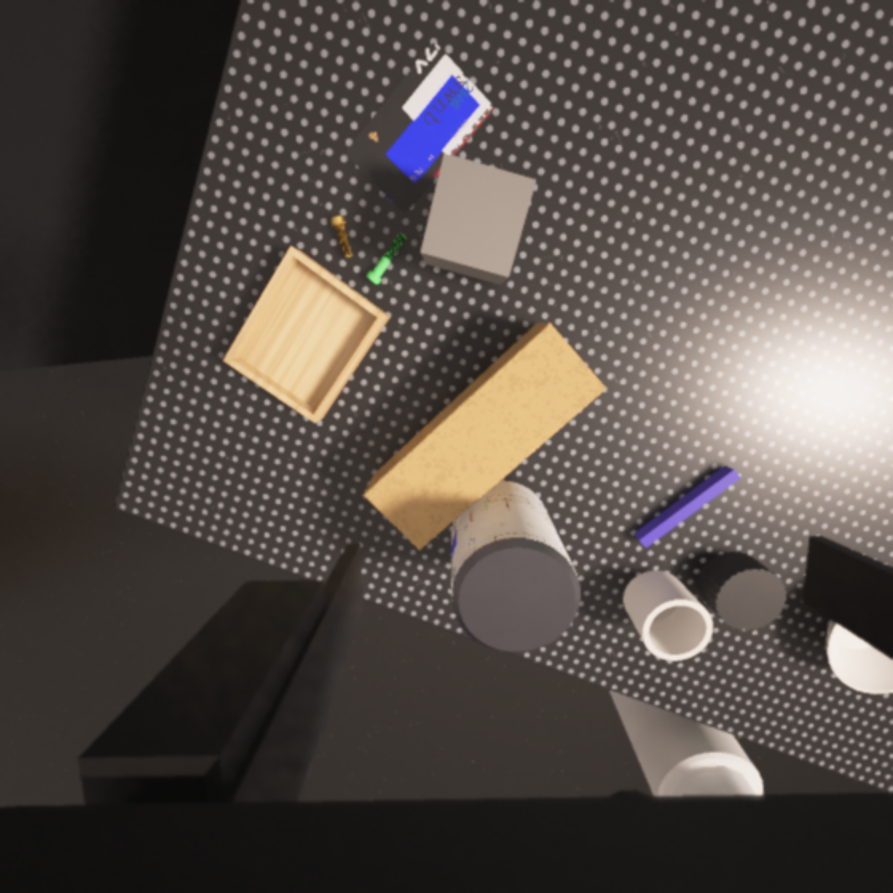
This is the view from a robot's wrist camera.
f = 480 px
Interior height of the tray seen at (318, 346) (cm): 1.4
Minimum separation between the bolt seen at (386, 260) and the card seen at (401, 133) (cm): 1.4
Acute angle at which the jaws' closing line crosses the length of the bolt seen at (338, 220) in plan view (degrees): 76
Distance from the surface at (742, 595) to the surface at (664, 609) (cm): 5.9
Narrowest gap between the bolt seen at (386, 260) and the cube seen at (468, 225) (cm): 1.6
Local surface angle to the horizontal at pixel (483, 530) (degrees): 90
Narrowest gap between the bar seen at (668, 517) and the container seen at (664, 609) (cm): 2.8
